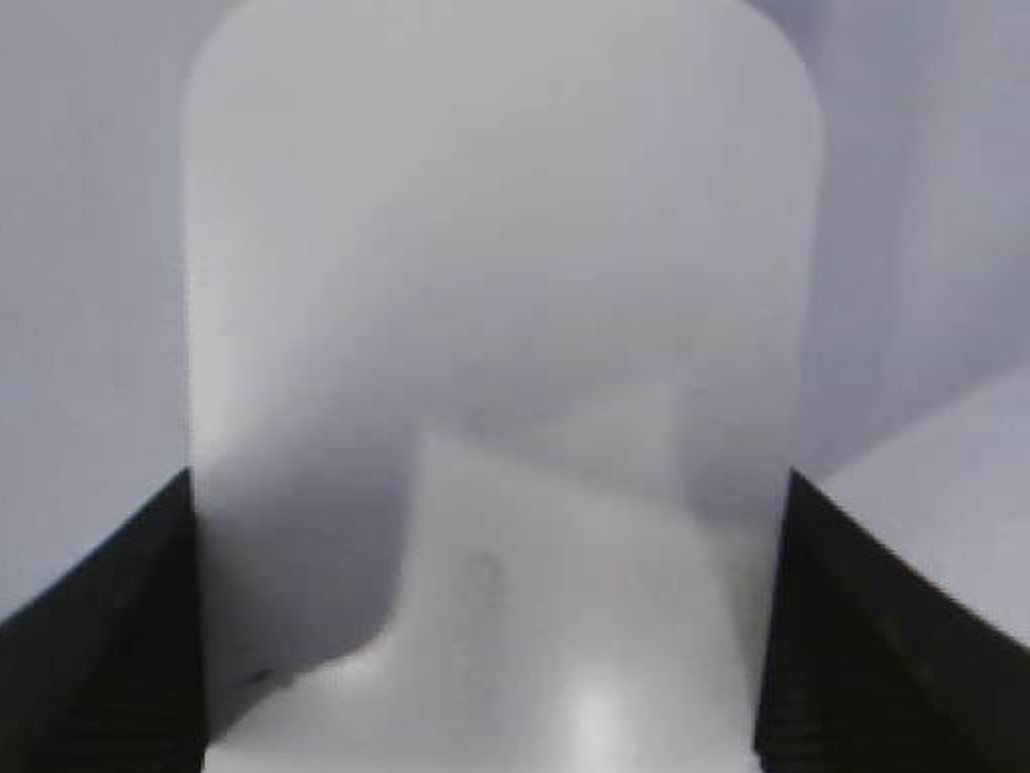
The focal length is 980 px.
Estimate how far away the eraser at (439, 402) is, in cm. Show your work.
Actual size ≈ 6.2 cm
Opposite edges: (189, 402), (796, 402)
Size in the image = 796 - 189 = 607 px
Depth = focal length · actual size / size in the image = 980 · 6.2 / 607 = 10.0 cm
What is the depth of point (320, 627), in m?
0.108
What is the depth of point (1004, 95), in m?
0.119
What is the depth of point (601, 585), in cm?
10.6
